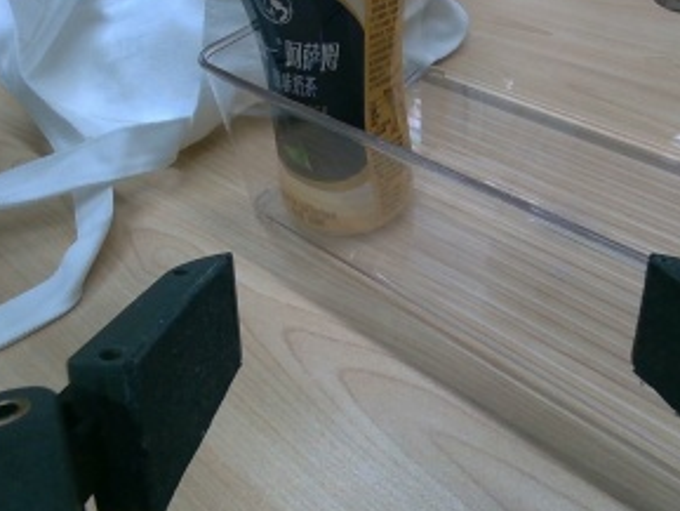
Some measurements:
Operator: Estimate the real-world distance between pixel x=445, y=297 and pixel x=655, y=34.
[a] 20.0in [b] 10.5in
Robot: [b] 10.5in
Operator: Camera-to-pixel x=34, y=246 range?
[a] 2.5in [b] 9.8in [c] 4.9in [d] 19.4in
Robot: [b] 9.8in
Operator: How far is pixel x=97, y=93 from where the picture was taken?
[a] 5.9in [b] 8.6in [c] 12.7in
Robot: [c] 12.7in
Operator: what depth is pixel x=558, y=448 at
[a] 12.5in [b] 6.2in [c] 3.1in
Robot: [b] 6.2in
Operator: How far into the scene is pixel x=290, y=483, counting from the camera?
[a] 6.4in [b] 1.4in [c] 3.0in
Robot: [a] 6.4in
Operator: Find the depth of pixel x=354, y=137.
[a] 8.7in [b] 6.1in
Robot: [b] 6.1in
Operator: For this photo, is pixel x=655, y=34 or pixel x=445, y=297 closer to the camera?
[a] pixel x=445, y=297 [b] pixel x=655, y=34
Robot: [a] pixel x=445, y=297
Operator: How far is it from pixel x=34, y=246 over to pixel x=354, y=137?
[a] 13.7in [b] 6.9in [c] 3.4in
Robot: [b] 6.9in
